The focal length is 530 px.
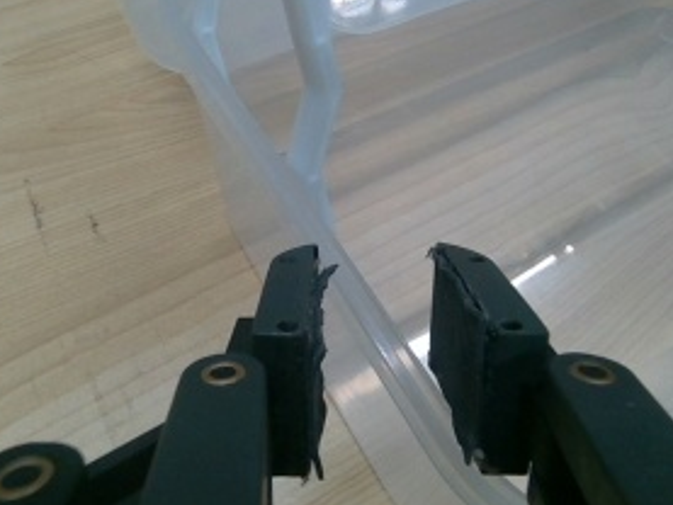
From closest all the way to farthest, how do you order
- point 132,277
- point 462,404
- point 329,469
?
point 462,404 < point 329,469 < point 132,277

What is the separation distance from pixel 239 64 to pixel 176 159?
7.0 centimetres

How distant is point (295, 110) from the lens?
266 mm

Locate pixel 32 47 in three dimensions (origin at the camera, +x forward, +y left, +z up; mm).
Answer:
(277, 162, 109)

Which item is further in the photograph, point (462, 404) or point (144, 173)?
point (144, 173)

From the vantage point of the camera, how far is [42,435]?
0.180 meters

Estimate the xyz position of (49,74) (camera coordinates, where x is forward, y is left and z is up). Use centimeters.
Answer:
(26.8, 14.8, 9.2)

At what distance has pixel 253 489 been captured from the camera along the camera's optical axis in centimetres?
5.2

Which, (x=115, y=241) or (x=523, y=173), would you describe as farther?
(x=523, y=173)

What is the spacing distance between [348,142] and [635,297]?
14.4cm

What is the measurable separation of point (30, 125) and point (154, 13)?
98 millimetres

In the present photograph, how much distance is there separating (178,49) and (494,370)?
12.2 centimetres

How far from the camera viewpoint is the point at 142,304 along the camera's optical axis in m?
0.207

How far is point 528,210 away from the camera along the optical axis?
24.2cm

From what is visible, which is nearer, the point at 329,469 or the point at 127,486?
the point at 127,486

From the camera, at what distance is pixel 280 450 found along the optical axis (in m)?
0.079

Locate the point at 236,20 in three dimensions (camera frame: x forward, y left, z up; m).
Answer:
(0.298, 0.056, 0.131)

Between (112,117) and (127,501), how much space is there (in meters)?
0.230

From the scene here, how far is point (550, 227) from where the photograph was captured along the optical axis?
238mm

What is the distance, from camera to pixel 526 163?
10.08 inches

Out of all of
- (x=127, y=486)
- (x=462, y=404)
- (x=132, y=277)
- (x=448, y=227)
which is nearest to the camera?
(x=127, y=486)

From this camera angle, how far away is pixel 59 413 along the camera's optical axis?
184 mm
